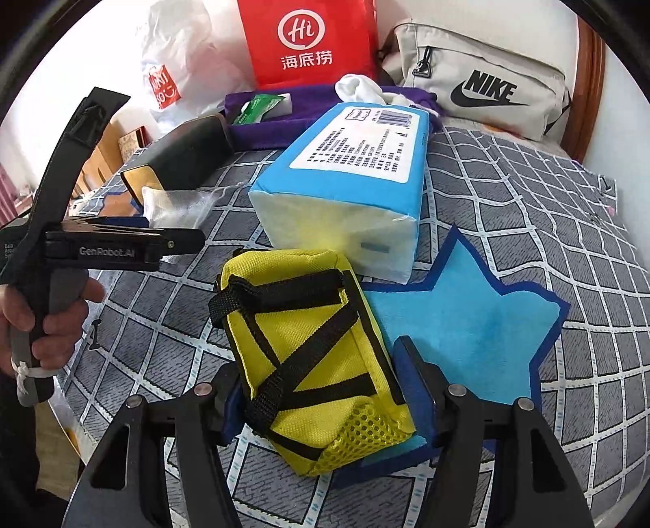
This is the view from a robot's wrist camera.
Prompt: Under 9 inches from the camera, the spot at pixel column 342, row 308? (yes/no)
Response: yes

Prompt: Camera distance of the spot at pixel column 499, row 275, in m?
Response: 0.13 metres

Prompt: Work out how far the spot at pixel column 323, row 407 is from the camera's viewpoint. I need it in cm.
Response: 9 centimetres

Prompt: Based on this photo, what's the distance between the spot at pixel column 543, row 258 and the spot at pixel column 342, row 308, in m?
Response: 0.15 metres

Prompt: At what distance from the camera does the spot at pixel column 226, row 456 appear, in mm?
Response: 92 millimetres

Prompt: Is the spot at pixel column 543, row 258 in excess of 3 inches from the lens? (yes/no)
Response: yes

